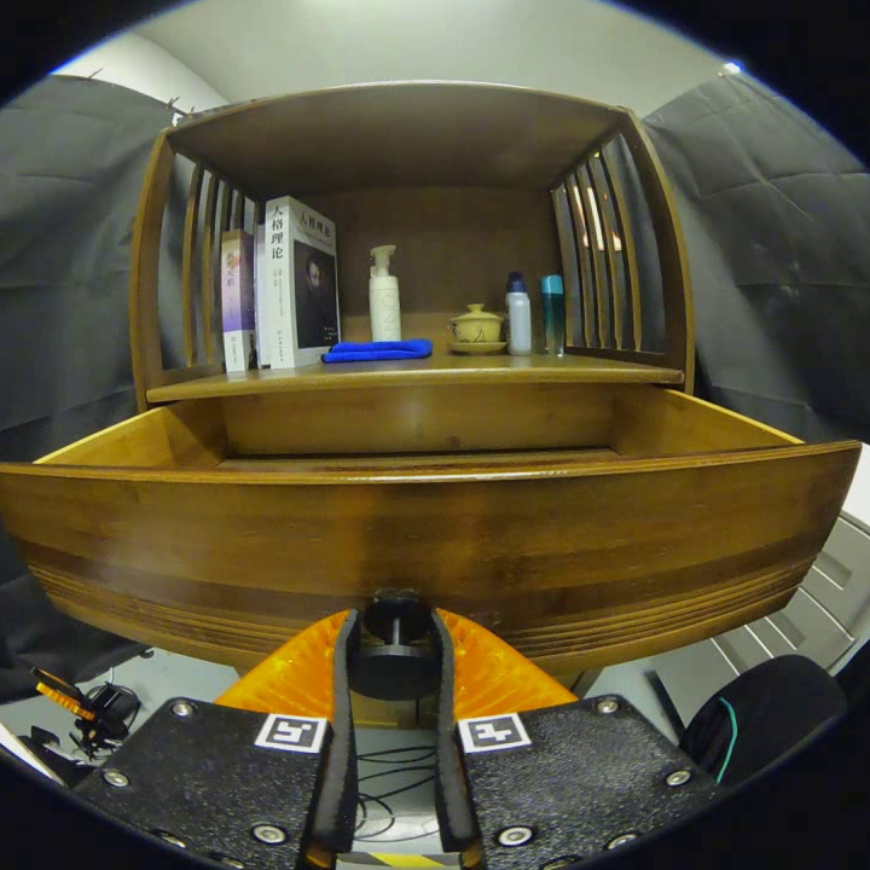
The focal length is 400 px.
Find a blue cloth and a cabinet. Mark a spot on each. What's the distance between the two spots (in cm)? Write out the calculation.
Blue cloth: pixel (378, 351), depth: about 51.3 cm
Cabinet: pixel (406, 242), depth: about 59.7 cm
Offset across the image: about 26.5 cm
Depth offset = 59.7 - 51.3 = 8.4 cm
Straight-line distance = sqrt(offset across the image^2 + depth offset^2) = sqrt(26.5^2 + 8.4^2) = 27.8 cm
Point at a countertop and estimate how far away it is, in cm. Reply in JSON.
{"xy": [457, 373], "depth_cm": 32.3}
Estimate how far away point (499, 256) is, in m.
0.595
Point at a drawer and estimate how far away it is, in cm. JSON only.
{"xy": [421, 533], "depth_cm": 14.2}
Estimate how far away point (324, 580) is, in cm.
15.1
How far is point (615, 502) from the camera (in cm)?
13.3
